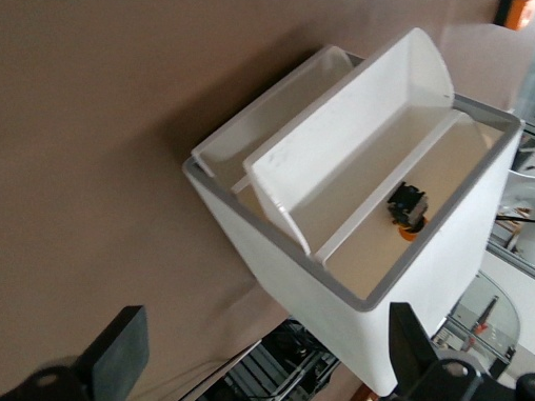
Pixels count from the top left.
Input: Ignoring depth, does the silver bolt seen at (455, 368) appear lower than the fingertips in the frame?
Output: yes
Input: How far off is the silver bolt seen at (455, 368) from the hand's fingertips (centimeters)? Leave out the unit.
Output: 8.0
